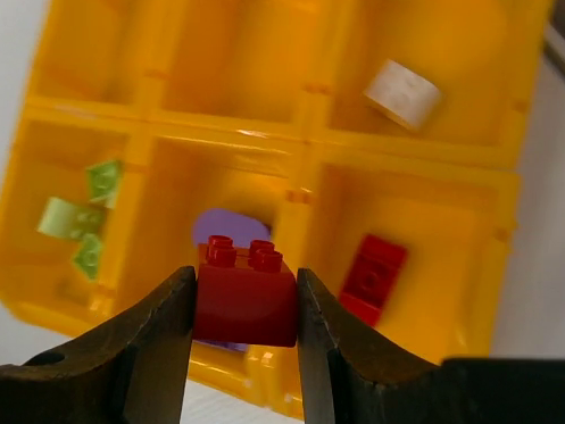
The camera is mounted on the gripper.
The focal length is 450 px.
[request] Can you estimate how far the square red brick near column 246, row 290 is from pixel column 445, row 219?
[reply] 8.9 inches
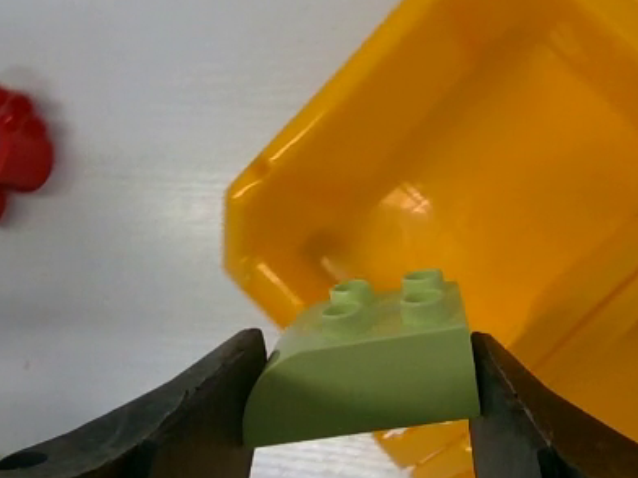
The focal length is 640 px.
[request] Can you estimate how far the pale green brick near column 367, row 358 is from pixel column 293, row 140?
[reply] 4.9 inches
